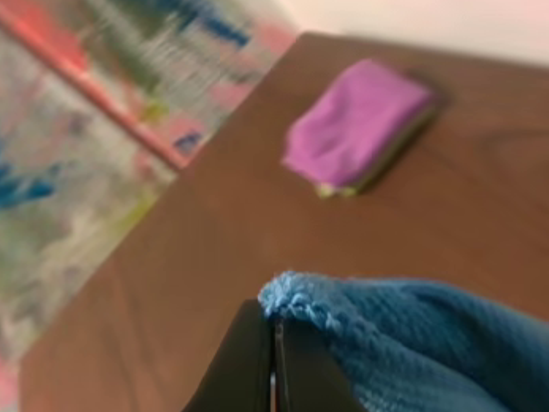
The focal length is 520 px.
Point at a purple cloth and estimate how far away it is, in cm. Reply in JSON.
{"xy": [374, 100], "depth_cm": 60.4}
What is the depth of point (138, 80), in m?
1.146
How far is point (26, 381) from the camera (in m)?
0.875
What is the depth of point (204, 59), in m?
1.182
